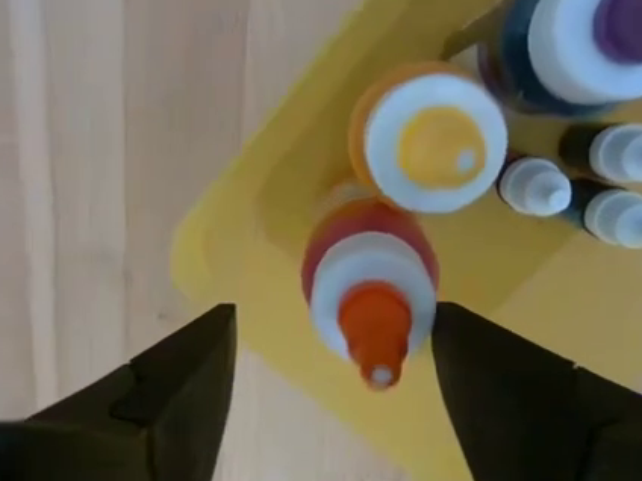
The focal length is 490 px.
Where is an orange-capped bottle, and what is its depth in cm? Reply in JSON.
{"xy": [370, 289], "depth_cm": 10.1}
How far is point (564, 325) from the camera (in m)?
0.202
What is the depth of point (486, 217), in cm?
19.4
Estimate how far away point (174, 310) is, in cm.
21.9
